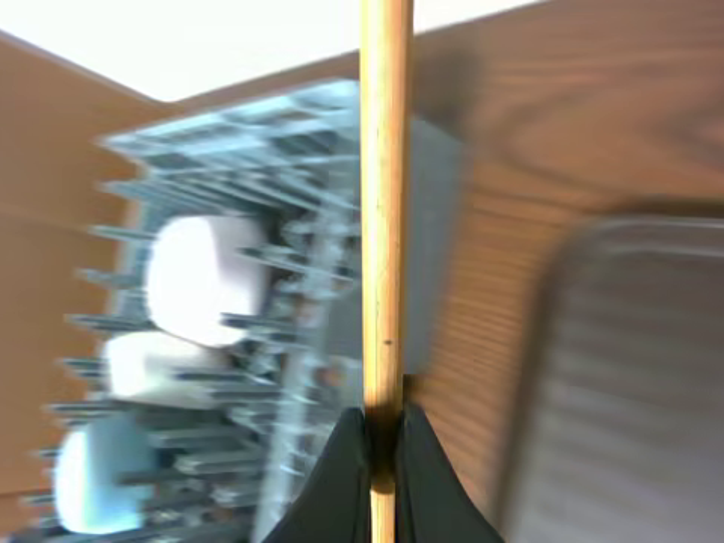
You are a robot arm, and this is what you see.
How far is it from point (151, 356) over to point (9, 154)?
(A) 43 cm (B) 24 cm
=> A
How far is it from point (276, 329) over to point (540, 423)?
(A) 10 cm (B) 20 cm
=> B
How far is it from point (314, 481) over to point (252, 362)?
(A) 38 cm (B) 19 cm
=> A
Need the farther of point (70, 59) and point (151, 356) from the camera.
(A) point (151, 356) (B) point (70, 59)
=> B
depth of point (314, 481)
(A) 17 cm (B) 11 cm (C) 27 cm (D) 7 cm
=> D
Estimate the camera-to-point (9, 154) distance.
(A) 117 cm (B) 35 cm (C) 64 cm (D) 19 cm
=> C
